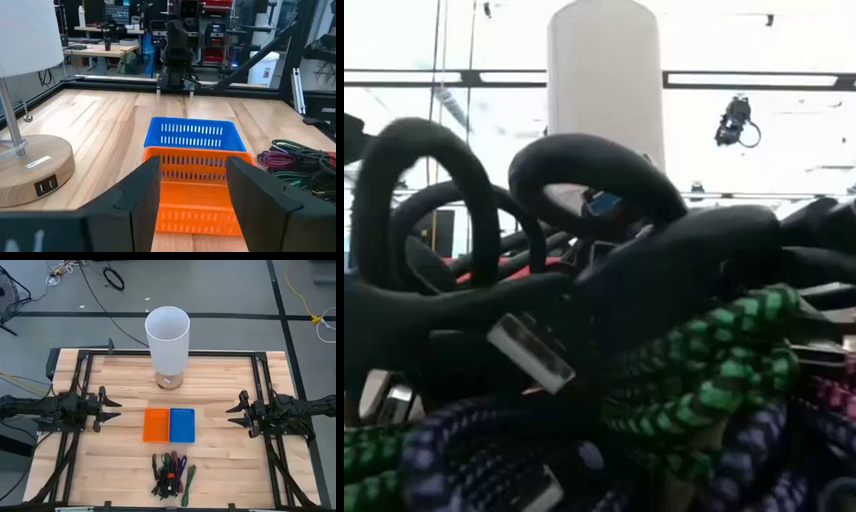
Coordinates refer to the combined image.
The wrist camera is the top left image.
In the camera picture, the vertical way to aim at the USB port near (x=45, y=187) is down.
The off-center distance of the USB port near (x=45, y=187) from the gripper centerline is 18.7 centimeters left.
